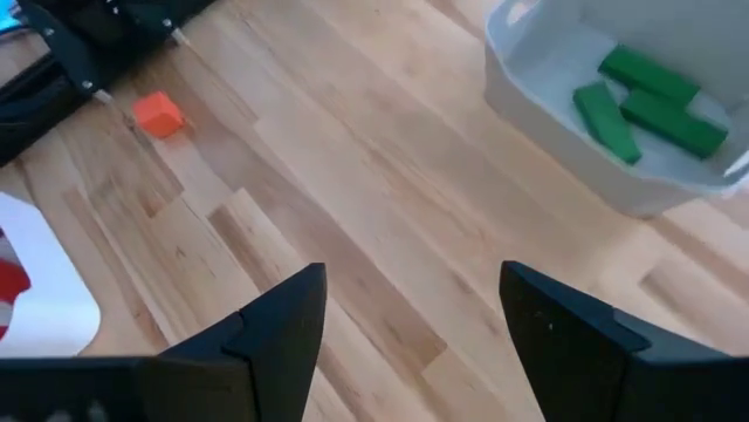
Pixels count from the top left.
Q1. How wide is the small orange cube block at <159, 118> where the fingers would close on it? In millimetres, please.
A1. 38 millimeters

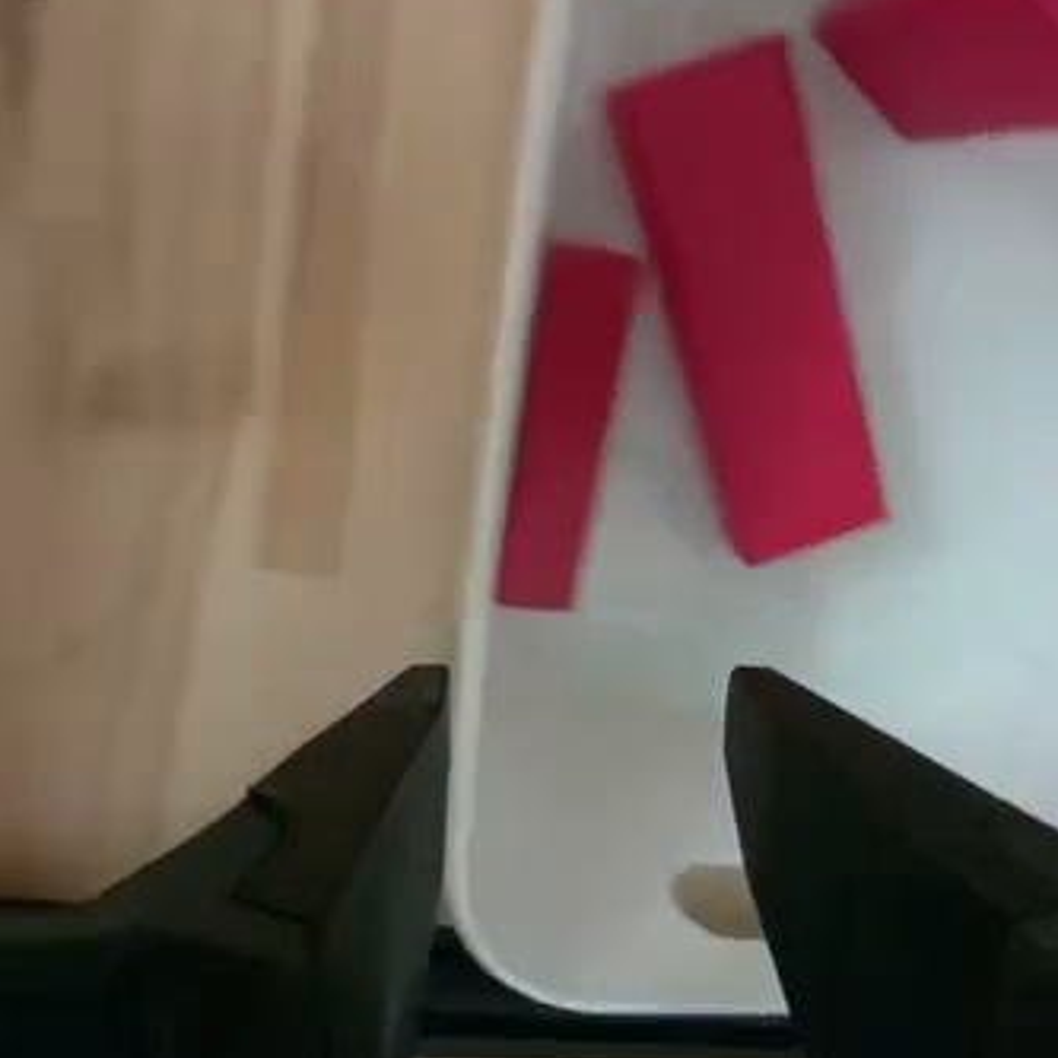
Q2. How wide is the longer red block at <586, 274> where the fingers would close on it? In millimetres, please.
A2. 16 millimeters

